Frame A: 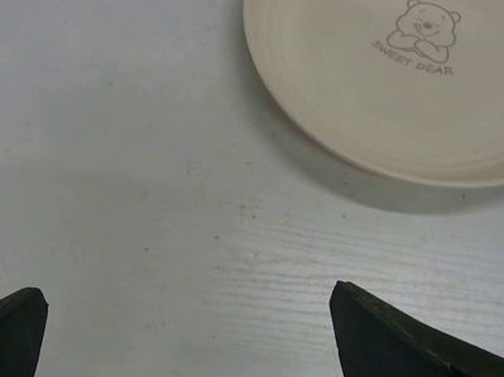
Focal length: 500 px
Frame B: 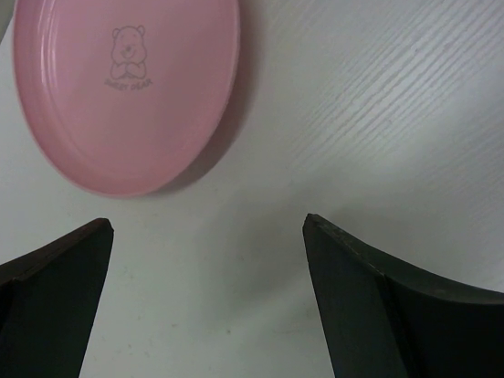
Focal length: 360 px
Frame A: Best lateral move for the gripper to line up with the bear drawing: right.
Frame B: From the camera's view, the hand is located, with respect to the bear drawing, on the right.
